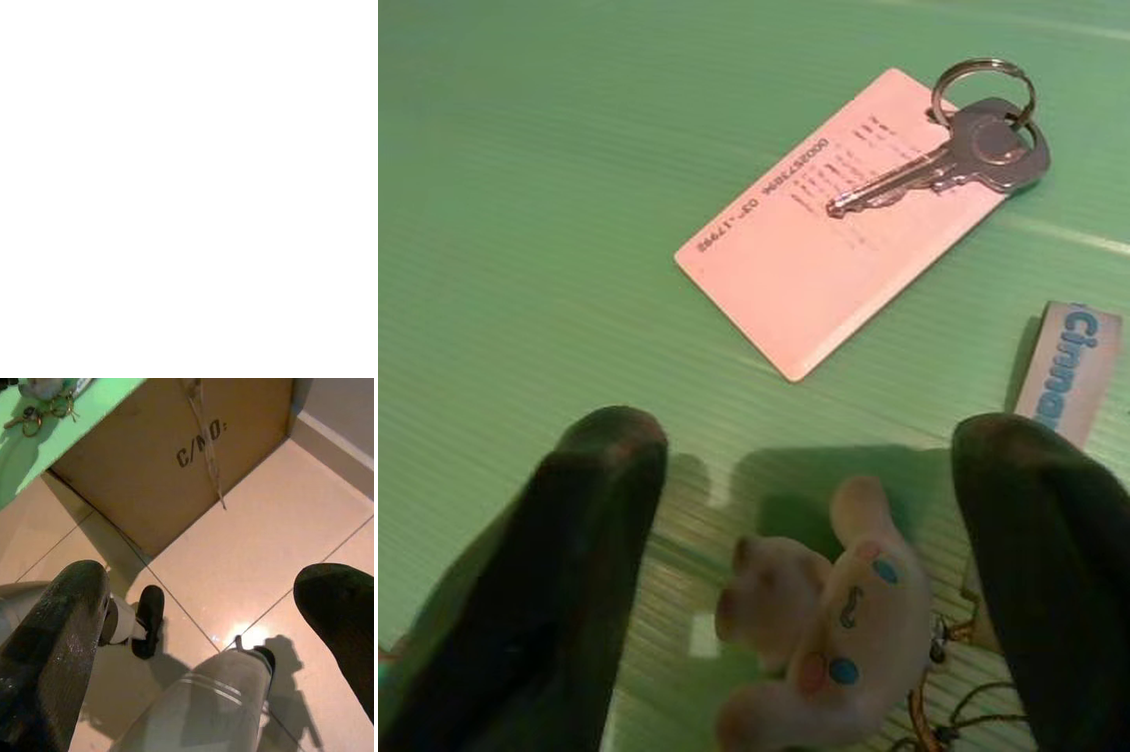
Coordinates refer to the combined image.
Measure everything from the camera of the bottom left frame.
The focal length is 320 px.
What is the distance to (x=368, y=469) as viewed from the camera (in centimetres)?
67.4

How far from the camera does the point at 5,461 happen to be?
1.219ft

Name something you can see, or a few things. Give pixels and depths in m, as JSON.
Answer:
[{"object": "cardboard box", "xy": [169, 464], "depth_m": 0.547}]

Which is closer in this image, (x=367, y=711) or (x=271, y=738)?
(x=367, y=711)

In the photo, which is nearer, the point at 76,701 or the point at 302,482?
the point at 76,701

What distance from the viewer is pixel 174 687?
212 mm

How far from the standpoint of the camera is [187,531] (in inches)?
31.46

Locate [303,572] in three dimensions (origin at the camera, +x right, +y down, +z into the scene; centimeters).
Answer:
(3.8, 0.2, 10.2)

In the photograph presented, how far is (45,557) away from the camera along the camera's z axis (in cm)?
86.9

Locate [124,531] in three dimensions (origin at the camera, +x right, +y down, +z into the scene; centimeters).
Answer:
(-12.5, -6.6, 61.7)

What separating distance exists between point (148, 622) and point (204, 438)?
1.352ft

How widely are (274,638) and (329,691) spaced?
0.492 ft

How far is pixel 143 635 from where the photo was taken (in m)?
0.682

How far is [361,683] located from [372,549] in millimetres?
724

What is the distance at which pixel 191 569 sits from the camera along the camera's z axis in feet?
2.528

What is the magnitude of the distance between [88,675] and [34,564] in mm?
886

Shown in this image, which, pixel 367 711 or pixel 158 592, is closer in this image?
pixel 367 711

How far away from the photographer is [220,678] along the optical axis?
22.5cm
